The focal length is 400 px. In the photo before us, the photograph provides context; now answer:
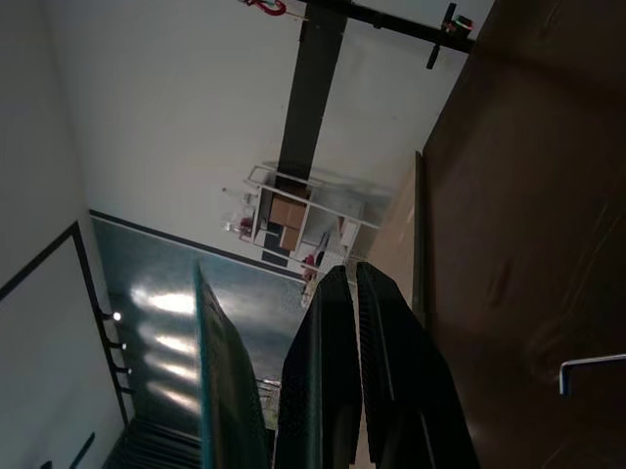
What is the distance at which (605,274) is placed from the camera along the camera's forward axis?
0.615ft

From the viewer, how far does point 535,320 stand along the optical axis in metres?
0.235

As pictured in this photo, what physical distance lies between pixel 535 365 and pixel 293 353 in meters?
0.202

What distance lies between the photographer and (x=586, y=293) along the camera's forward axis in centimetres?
19.7

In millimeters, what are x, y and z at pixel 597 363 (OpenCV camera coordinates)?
(127, 61, 176)

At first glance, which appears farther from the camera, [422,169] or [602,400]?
[422,169]

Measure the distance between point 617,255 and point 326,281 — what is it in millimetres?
166

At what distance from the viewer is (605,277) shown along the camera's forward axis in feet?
0.613

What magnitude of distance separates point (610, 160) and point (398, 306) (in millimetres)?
200

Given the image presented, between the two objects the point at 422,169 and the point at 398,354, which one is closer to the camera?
the point at 398,354

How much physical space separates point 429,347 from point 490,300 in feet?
0.861

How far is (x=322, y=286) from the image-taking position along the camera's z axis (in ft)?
0.294

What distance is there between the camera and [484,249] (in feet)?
1.132

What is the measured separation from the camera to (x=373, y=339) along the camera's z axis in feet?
0.235

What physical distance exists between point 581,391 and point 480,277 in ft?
0.517

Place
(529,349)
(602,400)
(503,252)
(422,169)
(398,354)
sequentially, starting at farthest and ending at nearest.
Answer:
1. (422,169)
2. (503,252)
3. (529,349)
4. (602,400)
5. (398,354)

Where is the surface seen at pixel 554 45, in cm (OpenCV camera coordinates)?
(20.9, -15.9, 34.2)

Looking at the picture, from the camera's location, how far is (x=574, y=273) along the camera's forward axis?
0.690ft

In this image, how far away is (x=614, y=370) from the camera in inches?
6.59

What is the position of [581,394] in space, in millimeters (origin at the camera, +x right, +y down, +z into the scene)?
(124, 77, 182)

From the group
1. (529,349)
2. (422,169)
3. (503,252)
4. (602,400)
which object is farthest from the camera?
(422,169)

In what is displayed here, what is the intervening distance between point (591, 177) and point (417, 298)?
10.90 inches
